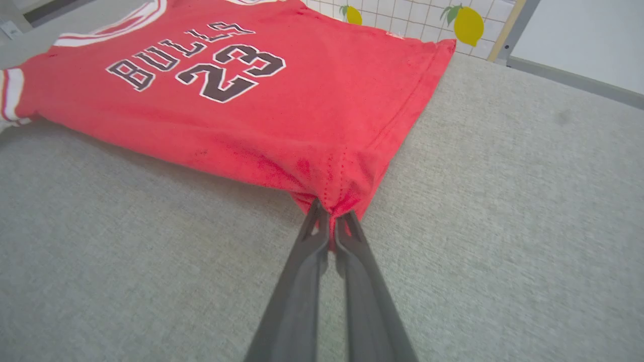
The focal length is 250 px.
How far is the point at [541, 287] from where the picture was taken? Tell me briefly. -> Maybe 5.4 in.
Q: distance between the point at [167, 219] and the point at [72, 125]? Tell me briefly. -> Straight line: 5.4 in.
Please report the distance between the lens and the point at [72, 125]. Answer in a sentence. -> It's roughly 8.0 in from the lens.
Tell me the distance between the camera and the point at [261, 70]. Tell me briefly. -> Estimated at 9.3 in.
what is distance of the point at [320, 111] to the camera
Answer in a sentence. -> Its depth is about 7.9 in.
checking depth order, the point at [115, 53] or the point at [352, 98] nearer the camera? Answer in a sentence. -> The point at [352, 98] is closest.
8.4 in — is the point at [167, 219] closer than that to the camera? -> Yes
